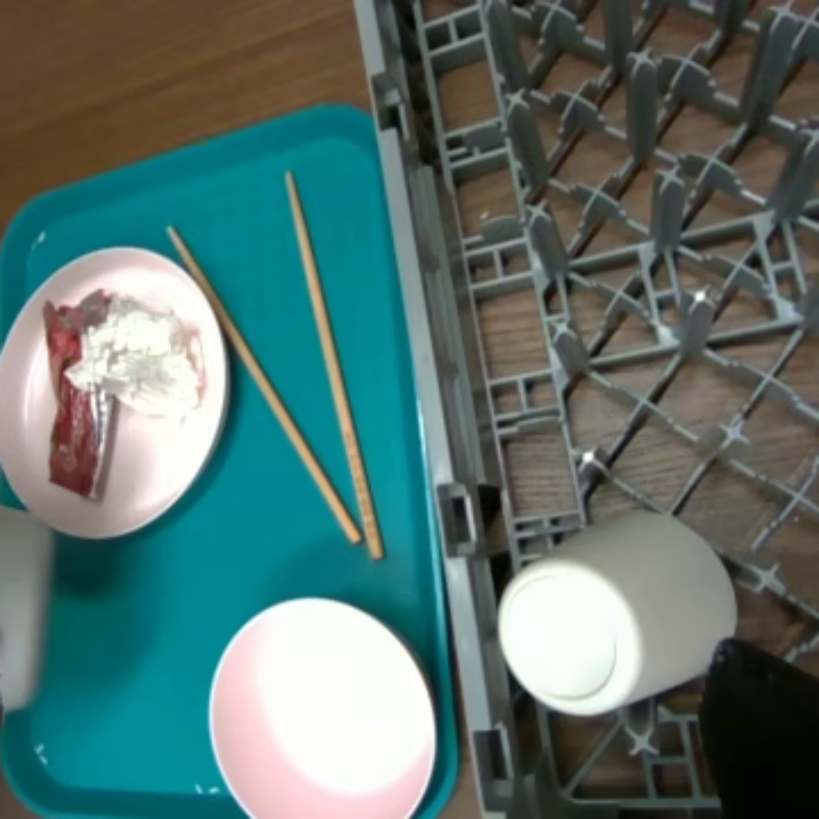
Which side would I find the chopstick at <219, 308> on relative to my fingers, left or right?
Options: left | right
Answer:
left
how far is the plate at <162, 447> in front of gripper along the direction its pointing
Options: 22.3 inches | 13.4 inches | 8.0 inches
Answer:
13.4 inches
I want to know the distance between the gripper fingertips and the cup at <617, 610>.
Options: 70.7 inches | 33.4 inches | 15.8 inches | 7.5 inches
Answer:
7.5 inches
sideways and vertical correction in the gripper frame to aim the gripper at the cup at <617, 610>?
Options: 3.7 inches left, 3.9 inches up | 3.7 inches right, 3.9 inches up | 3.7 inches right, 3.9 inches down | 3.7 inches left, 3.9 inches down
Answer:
3.7 inches right, 3.9 inches down
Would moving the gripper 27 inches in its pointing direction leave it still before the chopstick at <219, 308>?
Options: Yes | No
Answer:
No
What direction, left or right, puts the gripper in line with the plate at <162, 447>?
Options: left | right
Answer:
left
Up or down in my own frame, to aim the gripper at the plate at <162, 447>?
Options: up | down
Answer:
down
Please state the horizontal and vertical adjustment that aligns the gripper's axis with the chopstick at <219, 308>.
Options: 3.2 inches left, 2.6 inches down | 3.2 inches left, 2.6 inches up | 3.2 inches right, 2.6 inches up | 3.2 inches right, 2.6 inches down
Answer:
3.2 inches left, 2.6 inches down
